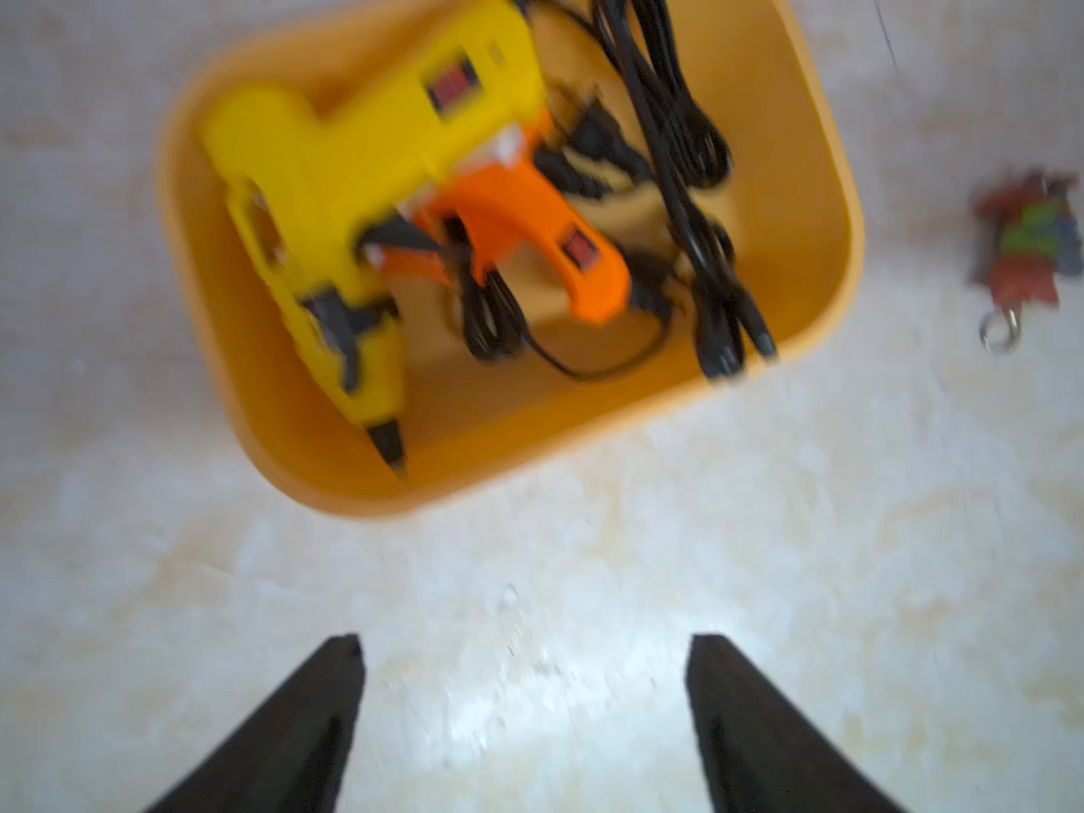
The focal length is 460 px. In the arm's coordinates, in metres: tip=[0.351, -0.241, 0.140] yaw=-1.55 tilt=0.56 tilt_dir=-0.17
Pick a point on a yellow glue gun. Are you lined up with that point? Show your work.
Yellow glue gun: pixel (319, 179)
Spot straight below the gripper: (491, 534)
Offset right in the picture: about -0.058 m
Offset up in the picture: about 0.120 m
Picture right, in the arm's axes = (cos(yaw), sin(yaw)) = (cos(-1.55), sin(-1.55)) = (0.021, -1.000)
Picture up, in the arm's axes = (-sin(yaw), cos(yaw)) = (1.000, 0.021)
Move = offset right * picture right + offset up * picture up = -0.058 * (0.021, -1.000) + 0.120 * (1.000, 0.021) = (0.119, 0.061) m
Goal = tip + move = (0.351, -0.241) + (0.119, 0.061) = (0.470, -0.180) m
Distance to move = sqrt(0.119^2 + 0.061^2) = 0.134 m
Lined up (within 0.02 m)? 0.134 >= 0.02, so no
